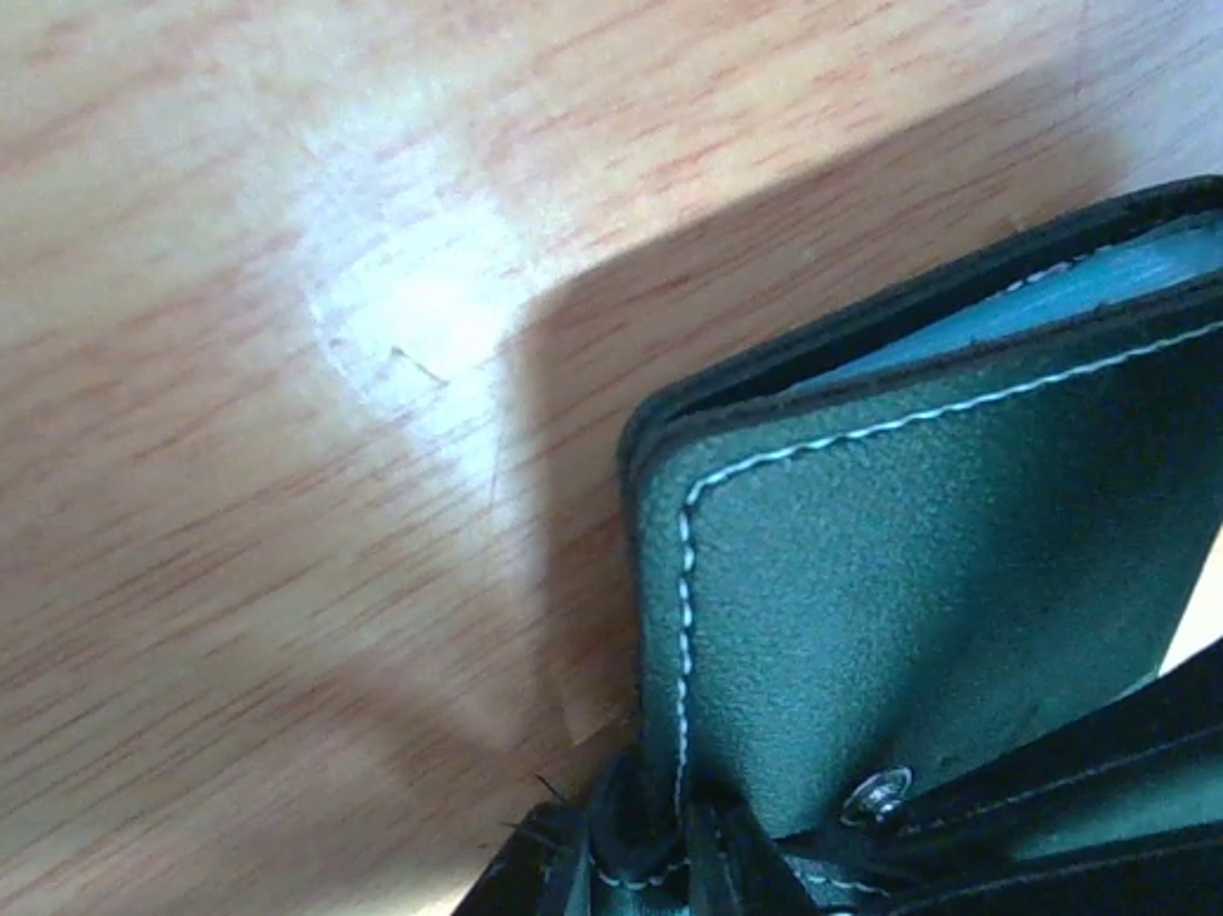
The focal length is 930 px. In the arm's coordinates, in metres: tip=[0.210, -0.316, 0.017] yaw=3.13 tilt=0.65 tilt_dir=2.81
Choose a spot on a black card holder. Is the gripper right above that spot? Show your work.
Black card holder: pixel (945, 555)
Spot straight below the gripper: (638, 851)
Gap right in the image ≈ 0.025 m
Gap up in the image ≈ 0.034 m
Image right, in the arm's axes = (cos(yaw), sin(yaw)) = (cos(3.13), sin(3.13)) = (-1.000, 0.012)
Image up, in the arm's axes = (-sin(yaw), cos(yaw)) = (-0.012, -1.000)
Move = gap right × image right + gap up × image up = 0.025 × (-1.000, 0.012) + 0.034 × (-0.012, -1.000) = (-0.025, -0.034) m
New position = tip + move = (0.210, -0.316) + (-0.025, -0.034) = (0.185, -0.350) m
Distance to move = √((-0.025)² + (-0.034)²) = 0.042 m
Lined up (within 0.02 m)? 0.042 ≥ 0.02, so no
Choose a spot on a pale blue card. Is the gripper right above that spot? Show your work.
Pale blue card: pixel (1113, 284)
Spot straight below the gripper: (638, 851)
Gap right in the image ≈ 0.047 m
Gap up in the image ≈ 0.053 m
Image right, in the arm's axes = (cos(yaw), sin(yaw)) = (cos(3.13), sin(3.13)) = (-1.000, 0.012)
Image up, in the arm's axes = (-sin(yaw), cos(yaw)) = (-0.012, -1.000)
Move = gap right × image right + gap up × image up = 0.047 × (-1.000, 0.012) + 0.053 × (-0.012, -1.000) = (-0.048, -0.052) m
New position = tip + move = (0.210, -0.316) + (-0.048, -0.052) = (0.162, -0.368) m
Distance to move = √((-0.048)² + (-0.052)²) = 0.071 m
Lined up (within 0.02 m)? 0.071 ≥ 0.02, so no
